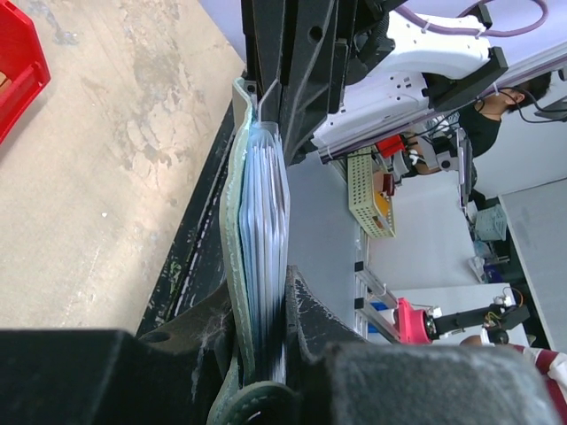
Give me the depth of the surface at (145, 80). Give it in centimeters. 51.8cm
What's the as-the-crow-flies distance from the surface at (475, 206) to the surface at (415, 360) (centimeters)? 354.7cm
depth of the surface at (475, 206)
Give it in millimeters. 3141mm
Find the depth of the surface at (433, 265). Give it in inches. 111.5in
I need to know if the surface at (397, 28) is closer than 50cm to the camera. Yes
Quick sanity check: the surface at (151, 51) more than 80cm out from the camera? No
